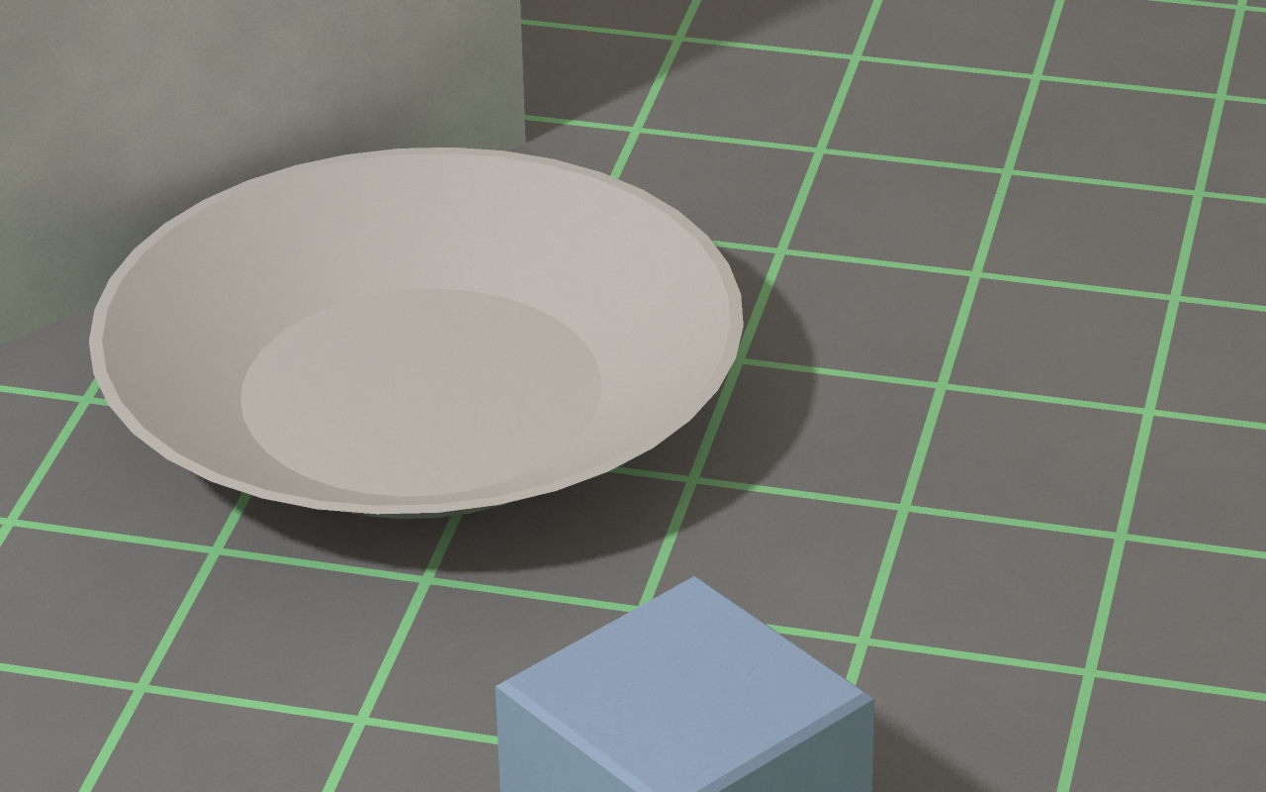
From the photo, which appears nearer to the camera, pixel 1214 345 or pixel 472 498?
pixel 472 498

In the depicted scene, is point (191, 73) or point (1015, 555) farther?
point (191, 73)

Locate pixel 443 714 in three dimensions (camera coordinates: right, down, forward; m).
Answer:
(-0.040, 0.066, 0.788)

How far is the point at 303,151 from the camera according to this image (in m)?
0.931

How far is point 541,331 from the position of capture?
2.940ft

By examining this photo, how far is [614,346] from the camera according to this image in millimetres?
886

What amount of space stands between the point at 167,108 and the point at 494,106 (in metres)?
0.098

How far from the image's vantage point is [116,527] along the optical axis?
2.764ft

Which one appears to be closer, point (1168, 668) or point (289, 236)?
point (1168, 668)

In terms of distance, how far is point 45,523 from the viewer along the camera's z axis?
0.844m

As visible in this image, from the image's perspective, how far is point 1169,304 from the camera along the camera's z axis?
0.909 m

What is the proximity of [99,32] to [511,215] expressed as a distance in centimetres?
11.0

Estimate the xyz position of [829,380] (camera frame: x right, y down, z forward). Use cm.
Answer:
(4.6, -0.4, 88.5)

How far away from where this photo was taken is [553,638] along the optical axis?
808 millimetres

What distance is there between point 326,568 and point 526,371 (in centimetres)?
8.1

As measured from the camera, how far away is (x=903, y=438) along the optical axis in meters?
0.865

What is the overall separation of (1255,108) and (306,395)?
27.1cm

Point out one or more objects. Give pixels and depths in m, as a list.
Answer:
- plate (415, 331): 0.897 m
